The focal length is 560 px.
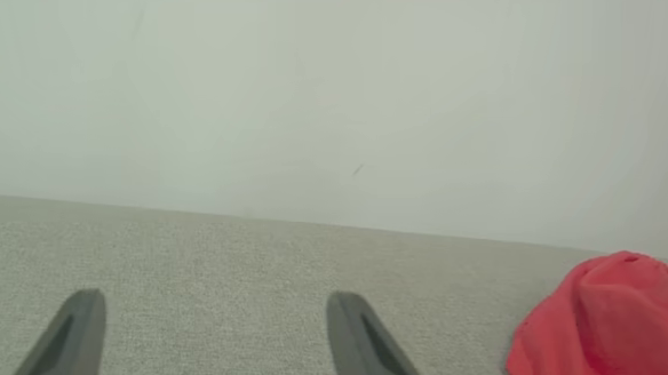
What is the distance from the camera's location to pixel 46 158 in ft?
1.844

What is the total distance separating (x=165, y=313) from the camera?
294mm

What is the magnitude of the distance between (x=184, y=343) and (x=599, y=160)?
644mm

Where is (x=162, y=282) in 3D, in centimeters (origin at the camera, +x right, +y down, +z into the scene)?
(-10.2, 5.8, 32.3)

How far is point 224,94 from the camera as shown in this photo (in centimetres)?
60.1

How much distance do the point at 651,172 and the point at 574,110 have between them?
0.502ft

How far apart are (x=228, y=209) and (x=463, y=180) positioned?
28.6 centimetres

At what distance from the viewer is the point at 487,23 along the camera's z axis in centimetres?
66.6

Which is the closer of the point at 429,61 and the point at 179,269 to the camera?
the point at 179,269

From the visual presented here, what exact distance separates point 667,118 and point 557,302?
52.9 cm

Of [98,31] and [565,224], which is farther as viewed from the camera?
[565,224]

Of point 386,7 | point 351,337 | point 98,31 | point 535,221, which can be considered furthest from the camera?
point 535,221

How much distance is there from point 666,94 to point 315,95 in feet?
1.391

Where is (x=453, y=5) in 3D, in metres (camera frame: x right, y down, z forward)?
(0.117, -0.187, 0.647)

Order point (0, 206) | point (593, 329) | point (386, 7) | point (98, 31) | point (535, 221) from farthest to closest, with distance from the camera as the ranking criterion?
point (535, 221), point (386, 7), point (98, 31), point (0, 206), point (593, 329)

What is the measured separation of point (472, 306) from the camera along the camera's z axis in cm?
39.3

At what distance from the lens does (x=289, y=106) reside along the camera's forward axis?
629mm

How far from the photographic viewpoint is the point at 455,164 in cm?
71.8

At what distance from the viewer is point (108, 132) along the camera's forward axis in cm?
57.5

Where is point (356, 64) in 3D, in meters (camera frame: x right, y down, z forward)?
(0.019, -0.129, 0.636)

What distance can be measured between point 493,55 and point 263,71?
0.254 metres

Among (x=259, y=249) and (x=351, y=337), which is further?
(x=259, y=249)

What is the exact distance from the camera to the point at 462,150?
0.714m
